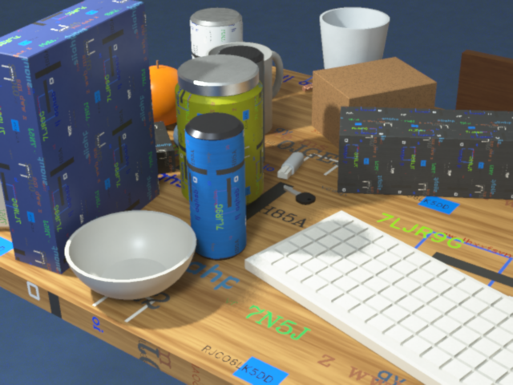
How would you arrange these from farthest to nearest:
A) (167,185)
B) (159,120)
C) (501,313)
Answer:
(159,120), (167,185), (501,313)

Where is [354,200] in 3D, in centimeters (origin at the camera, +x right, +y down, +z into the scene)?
(10.5, 0.9, 89.3)

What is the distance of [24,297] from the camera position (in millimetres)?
794

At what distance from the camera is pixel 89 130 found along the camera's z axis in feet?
2.526

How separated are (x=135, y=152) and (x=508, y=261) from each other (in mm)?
380

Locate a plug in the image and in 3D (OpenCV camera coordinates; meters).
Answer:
(291,165), at (0.039, -0.030, 0.935)

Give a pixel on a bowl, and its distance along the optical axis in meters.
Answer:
[131,253], 0.797 meters

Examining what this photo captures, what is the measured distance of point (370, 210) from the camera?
0.875 meters

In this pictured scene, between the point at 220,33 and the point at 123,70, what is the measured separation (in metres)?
0.270

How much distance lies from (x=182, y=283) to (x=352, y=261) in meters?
0.157

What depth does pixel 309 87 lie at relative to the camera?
114.7 centimetres

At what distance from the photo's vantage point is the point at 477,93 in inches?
97.46

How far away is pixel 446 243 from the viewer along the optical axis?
81.9cm

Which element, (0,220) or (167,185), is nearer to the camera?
(0,220)

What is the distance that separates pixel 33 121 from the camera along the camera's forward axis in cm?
70.5

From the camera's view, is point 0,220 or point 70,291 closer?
point 70,291

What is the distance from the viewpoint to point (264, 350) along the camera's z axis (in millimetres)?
684

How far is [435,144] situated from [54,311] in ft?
1.365

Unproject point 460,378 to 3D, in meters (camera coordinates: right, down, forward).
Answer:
(0.153, 0.139, 0.628)
